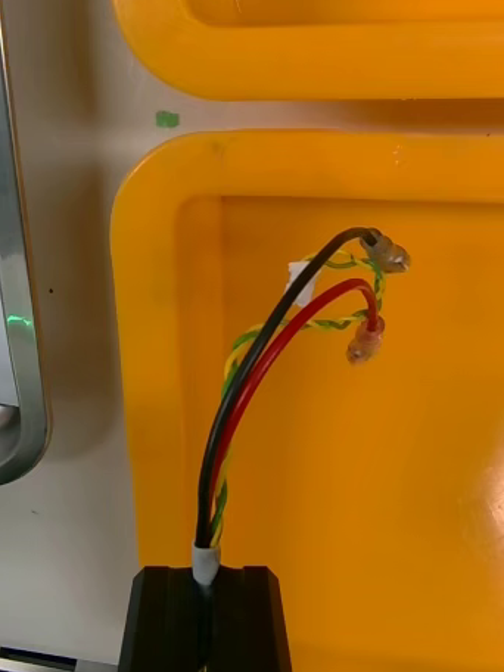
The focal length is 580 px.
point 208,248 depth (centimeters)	20
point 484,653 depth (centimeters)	28
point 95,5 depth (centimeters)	18
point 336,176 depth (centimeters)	13
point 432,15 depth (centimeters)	17
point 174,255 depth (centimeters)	15
